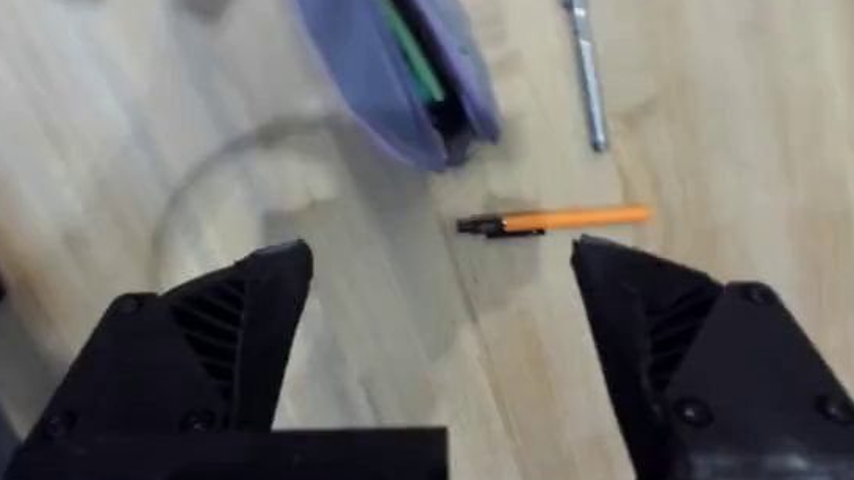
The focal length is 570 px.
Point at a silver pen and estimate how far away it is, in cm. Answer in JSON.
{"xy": [596, 124], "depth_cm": 39.9}
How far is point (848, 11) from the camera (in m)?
0.425
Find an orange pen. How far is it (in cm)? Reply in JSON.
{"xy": [502, 225], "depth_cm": 40.0}
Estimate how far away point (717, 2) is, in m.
0.405
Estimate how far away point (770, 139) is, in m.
0.433
